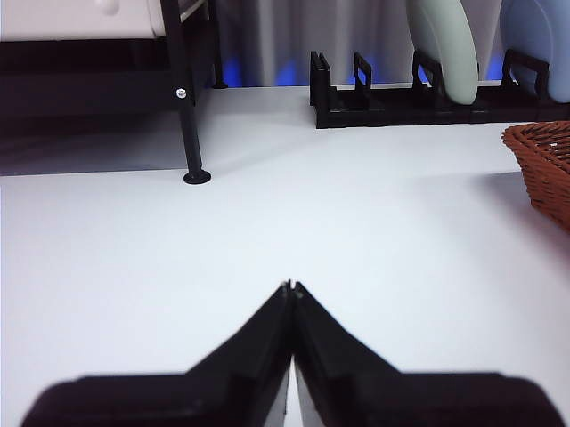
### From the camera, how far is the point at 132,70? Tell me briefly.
It's about 35.2 cm away.

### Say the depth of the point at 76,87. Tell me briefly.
Maybe 34.9 cm.

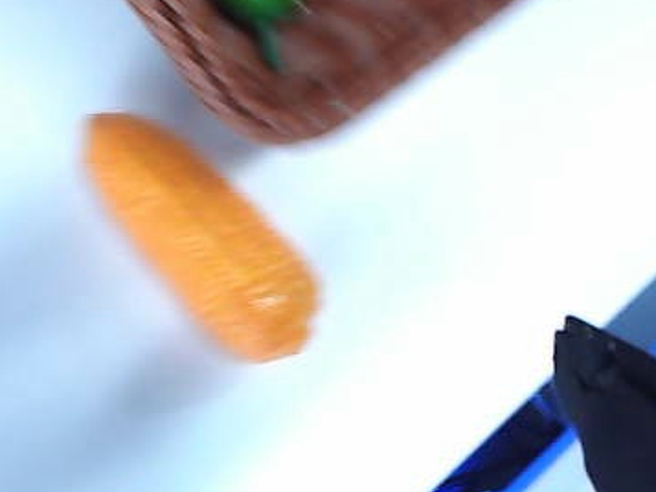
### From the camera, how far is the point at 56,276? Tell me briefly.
It's about 35.6 cm away.

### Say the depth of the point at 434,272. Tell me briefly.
Maybe 38.1 cm.

